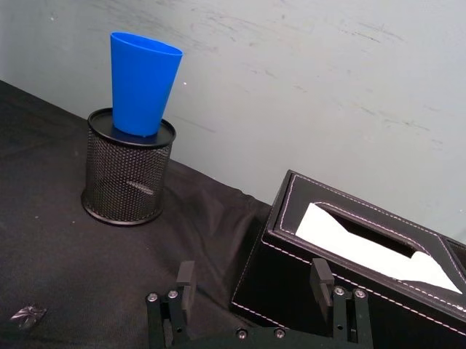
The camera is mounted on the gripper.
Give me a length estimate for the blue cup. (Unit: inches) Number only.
3.7

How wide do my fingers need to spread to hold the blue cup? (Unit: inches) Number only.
2.0

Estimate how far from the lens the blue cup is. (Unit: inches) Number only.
9.1

